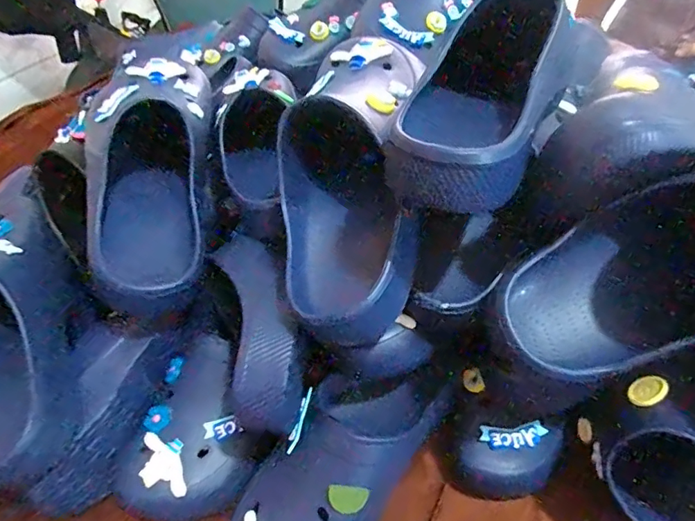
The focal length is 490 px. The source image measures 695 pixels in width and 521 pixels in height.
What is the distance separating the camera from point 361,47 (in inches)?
18.63

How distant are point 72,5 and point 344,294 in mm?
2084

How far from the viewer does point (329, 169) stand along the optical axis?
16.20 inches

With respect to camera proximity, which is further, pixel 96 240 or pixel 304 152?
pixel 96 240

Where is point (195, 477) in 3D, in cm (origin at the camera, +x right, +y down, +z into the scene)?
(-13.5, 19.4, 44.4)

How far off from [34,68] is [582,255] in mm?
2209

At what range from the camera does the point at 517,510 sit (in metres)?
0.44

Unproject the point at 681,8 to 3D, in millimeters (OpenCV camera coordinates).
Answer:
(671, -506, 950)

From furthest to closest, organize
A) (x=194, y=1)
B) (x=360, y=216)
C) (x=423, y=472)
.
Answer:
(x=194, y=1)
(x=423, y=472)
(x=360, y=216)

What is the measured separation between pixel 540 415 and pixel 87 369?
16.70 inches

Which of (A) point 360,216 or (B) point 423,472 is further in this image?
(B) point 423,472

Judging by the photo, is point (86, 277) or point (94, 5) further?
point (94, 5)

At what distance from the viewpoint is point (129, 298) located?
483mm

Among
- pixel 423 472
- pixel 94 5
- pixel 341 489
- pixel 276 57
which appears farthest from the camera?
pixel 94 5

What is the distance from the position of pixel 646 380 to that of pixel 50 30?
2.24 metres

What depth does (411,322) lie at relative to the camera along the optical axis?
41.0 centimetres

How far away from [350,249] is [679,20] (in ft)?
3.21

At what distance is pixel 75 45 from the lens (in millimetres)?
1932

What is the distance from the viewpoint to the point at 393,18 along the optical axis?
55.1 cm

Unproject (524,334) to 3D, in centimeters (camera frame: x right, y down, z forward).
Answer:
(12.6, 5.3, 34.0)

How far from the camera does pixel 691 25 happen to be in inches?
37.24

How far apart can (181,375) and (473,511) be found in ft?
1.00

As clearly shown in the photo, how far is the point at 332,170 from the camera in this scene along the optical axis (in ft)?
1.35
